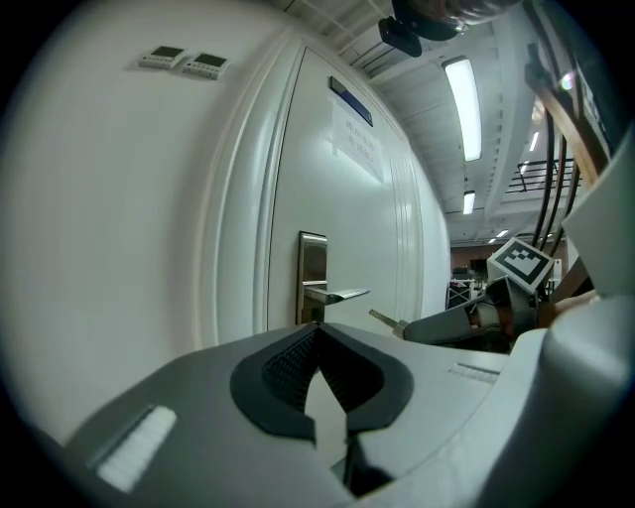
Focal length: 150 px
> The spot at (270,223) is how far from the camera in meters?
Somewhere near 0.252 m.
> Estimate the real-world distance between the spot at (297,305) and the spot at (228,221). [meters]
They're about 0.193 m apart.
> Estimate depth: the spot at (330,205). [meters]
Estimated at 0.352 m.
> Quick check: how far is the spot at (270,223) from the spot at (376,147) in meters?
Around 0.610 m.
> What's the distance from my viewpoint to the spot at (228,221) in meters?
0.196 m, roughly.
